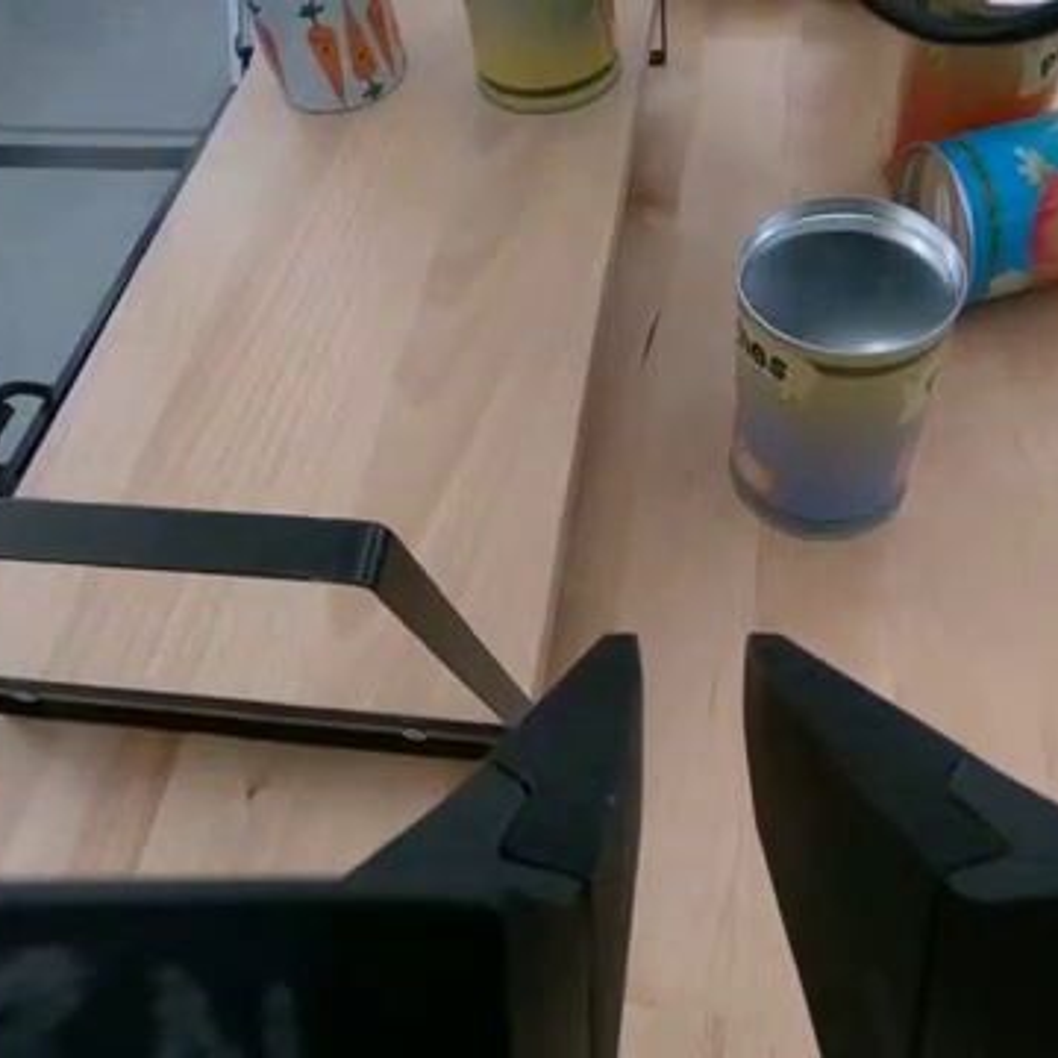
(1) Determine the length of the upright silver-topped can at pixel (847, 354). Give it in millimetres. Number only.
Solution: 113
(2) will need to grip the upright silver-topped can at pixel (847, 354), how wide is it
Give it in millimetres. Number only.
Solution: 59
